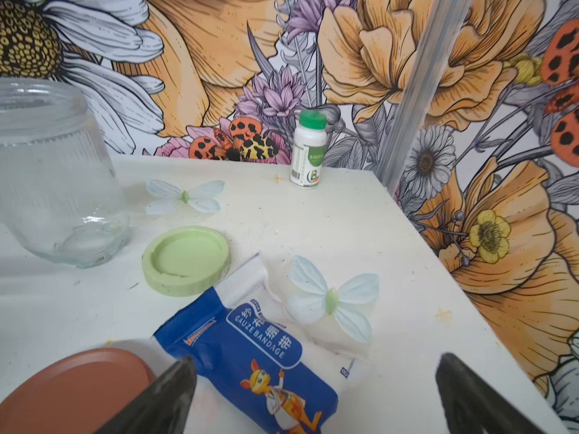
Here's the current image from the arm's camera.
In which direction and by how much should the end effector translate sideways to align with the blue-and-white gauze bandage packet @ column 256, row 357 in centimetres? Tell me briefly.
Around 4.2 centimetres left.
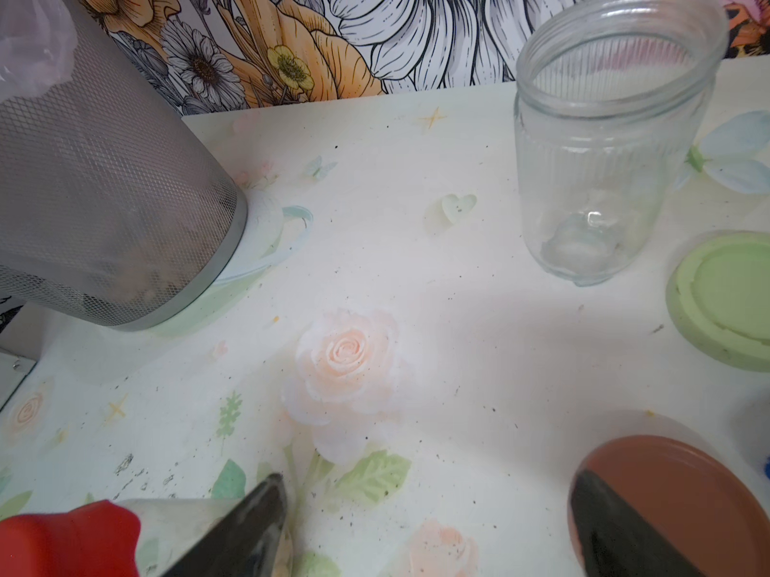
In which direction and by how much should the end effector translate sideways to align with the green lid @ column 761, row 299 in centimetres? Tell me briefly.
Around 19.7 centimetres right.
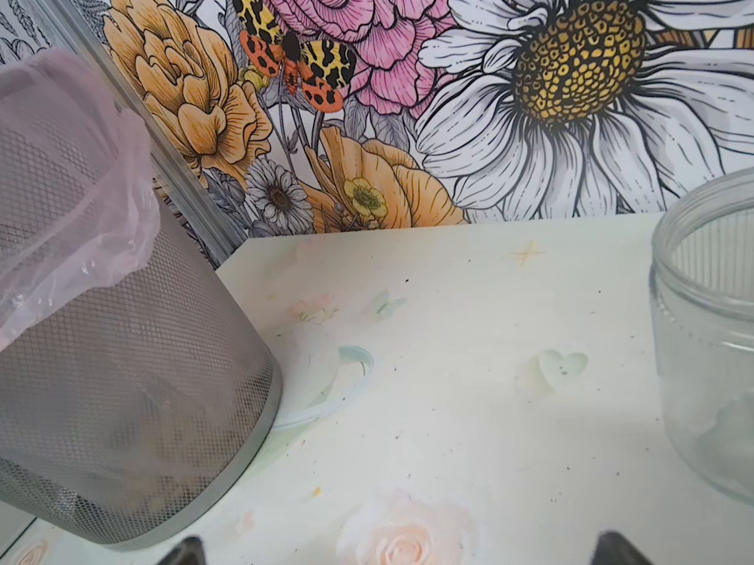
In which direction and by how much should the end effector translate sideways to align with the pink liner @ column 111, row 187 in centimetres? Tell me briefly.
Around 18.1 centimetres left.
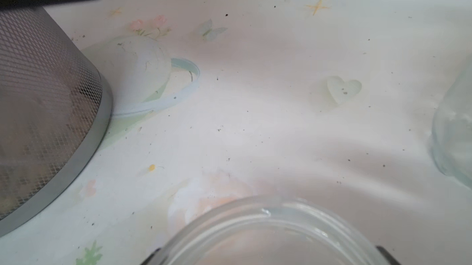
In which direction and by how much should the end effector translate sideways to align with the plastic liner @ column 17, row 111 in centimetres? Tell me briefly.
Around 19.1 centimetres left.
